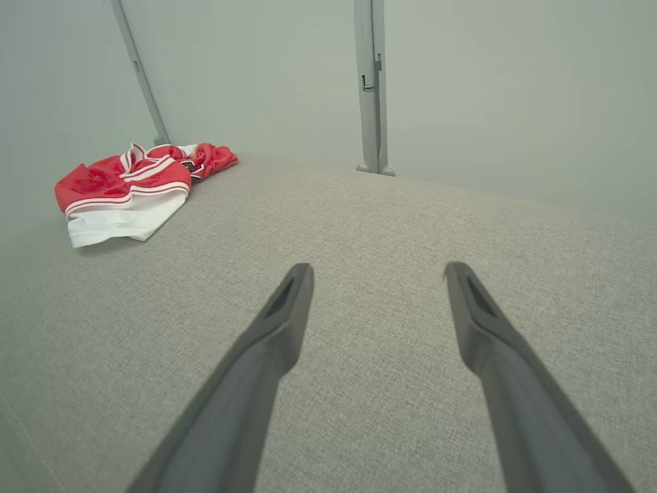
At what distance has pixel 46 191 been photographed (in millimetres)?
1076

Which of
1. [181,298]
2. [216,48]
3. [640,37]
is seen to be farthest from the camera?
[216,48]

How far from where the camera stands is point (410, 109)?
708 mm

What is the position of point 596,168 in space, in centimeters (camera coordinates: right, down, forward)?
(46.7, -13.7, 53.4)

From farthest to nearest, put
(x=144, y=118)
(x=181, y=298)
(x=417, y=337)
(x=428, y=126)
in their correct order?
(x=144, y=118), (x=428, y=126), (x=181, y=298), (x=417, y=337)

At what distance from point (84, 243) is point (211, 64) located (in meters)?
0.784

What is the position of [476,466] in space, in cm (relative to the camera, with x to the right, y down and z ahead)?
(7.4, 11.0, 15.9)

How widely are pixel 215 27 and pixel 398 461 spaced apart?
1040mm

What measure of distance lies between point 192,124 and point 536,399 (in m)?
1.291

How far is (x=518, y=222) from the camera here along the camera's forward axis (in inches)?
12.93

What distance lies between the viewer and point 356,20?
672 mm

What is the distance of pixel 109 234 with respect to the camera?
0.378 meters

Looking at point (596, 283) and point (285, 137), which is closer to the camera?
point (596, 283)

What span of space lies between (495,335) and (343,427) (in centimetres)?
14.3

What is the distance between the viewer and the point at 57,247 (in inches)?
16.73

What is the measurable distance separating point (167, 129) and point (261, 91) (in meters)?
0.536

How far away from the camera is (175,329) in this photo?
27.4 cm

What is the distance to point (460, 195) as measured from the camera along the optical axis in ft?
1.334

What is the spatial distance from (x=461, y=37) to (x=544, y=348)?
0.589m

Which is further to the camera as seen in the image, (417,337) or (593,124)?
(593,124)

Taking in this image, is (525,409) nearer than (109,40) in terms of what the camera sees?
Yes

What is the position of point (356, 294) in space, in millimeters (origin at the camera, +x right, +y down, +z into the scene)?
(23, 38, 262)

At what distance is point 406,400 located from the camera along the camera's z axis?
0.626 ft
